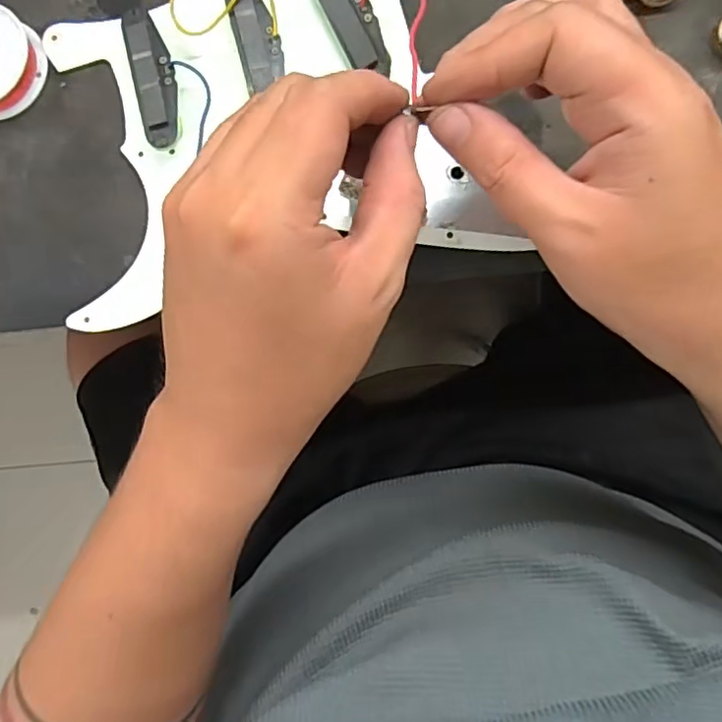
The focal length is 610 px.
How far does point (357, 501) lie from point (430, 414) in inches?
4.61

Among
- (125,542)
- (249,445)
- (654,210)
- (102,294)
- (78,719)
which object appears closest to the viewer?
(654,210)

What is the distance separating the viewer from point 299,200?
17.7 cm

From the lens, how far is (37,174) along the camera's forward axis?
0.323 meters

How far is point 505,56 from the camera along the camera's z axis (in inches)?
7.82

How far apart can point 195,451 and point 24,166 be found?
0.715 ft

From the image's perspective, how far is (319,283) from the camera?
19.3 centimetres

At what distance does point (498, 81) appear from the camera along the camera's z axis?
0.669 ft

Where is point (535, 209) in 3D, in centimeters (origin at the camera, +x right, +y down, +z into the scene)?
(6.1, -5.6, 21.5)

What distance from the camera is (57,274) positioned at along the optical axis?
0.329 metres

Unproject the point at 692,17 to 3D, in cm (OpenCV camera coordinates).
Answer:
(17.5, -18.4, 31.0)

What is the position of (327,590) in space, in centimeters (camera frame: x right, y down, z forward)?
(-2.2, 12.9, 38.7)

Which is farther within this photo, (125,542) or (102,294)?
(102,294)

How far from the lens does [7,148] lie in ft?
1.061

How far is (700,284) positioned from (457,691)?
0.210m

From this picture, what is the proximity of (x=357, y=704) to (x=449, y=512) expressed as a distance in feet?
0.441

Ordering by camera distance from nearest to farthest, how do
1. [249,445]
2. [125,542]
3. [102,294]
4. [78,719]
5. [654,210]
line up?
[654,210] → [249,445] → [125,542] → [78,719] → [102,294]

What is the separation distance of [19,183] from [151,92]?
3.85 inches

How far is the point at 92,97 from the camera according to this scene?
319mm

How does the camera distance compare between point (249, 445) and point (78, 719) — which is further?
point (78, 719)

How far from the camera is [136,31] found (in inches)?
11.73

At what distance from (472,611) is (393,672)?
0.157 ft

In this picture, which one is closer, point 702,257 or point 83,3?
point 702,257
